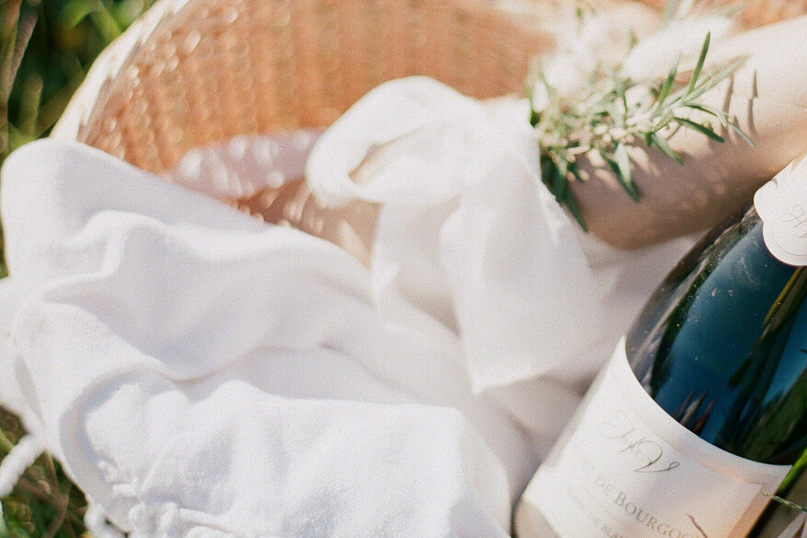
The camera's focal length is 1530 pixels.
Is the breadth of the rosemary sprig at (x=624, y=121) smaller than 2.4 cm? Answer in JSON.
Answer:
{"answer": false}
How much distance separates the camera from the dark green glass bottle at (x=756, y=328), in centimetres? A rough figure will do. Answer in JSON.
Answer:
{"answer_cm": 54}
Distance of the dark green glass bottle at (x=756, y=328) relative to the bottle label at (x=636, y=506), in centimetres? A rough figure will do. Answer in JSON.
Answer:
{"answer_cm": 8}
